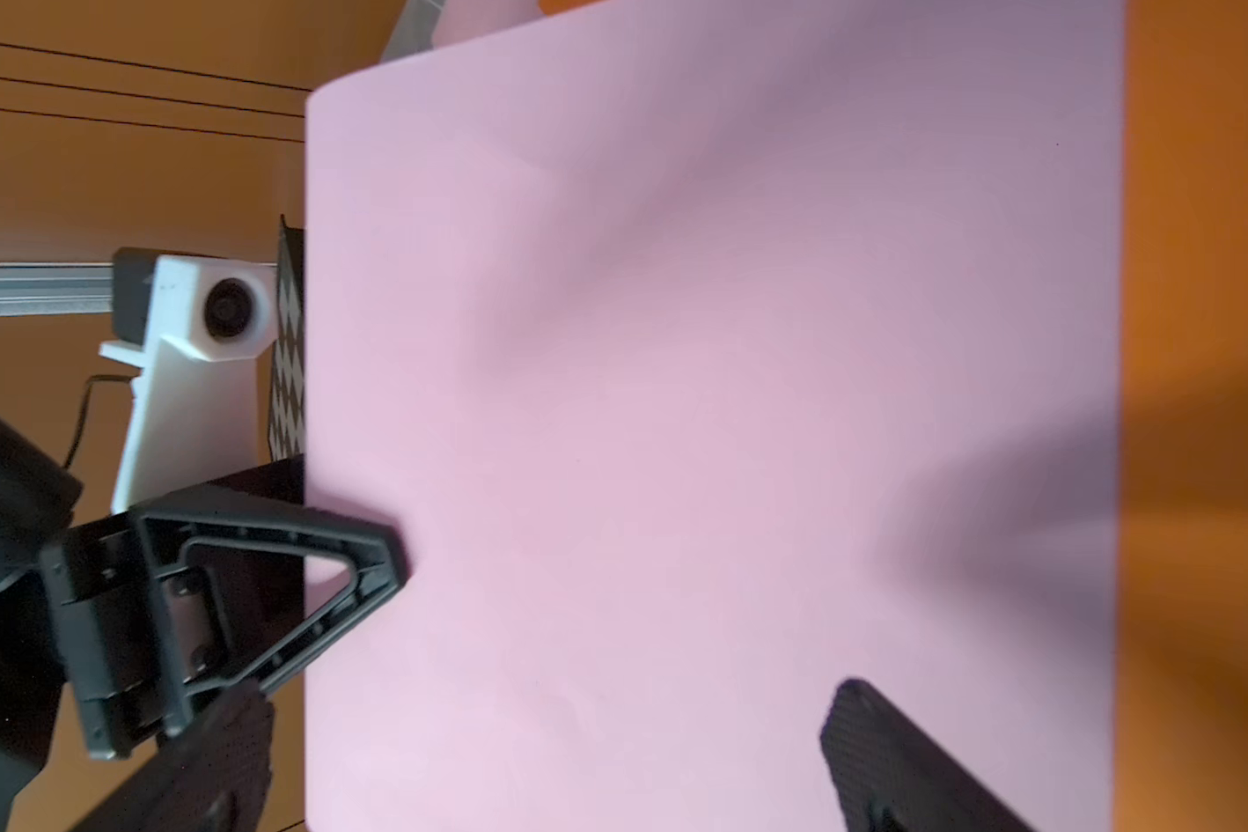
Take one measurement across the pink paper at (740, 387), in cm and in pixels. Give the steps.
Actual span ~ 18.2 cm
Endpoints: (308, 387), (1116, 387)
Apparent span = 1116 - 308 = 808 px
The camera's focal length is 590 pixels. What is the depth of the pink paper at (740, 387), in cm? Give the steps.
Depth = focal length * actual span / apparent span = 590 * 18.2 / 808 = 13.3 cm
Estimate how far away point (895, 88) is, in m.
0.11
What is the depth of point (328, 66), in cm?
39.1
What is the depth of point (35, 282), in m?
0.65
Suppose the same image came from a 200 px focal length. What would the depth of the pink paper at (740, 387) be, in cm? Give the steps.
Depth = focal length * actual span / apparent span = 200 * 18.2 / 808 = 4.5 cm
